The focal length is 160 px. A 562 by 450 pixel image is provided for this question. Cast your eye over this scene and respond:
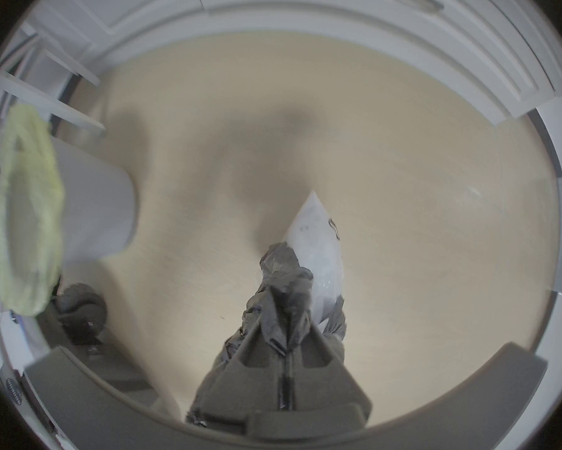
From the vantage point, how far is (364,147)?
0.724 feet

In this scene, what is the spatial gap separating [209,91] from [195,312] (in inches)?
15.30

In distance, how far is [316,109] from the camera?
0.730 ft

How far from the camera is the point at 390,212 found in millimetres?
220

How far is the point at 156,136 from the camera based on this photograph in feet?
0.779

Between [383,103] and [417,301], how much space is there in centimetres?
35.2

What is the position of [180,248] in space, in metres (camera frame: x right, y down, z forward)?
(-0.162, 0.038, 0.236)

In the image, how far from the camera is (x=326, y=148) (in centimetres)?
22.4

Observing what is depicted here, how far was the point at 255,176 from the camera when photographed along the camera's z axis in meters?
0.229

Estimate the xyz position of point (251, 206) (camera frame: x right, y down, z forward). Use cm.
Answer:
(-4.2, -2.7, 22.9)

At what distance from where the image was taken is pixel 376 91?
21.7cm

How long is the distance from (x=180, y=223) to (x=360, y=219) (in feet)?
0.912

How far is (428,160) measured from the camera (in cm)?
21.5

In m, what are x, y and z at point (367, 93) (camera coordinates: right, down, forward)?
(0.154, -0.231, 0.218)

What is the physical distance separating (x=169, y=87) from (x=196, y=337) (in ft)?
1.621

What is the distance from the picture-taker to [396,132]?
0.713 ft

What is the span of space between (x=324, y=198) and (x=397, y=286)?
18.6 centimetres

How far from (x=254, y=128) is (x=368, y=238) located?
24.0 centimetres
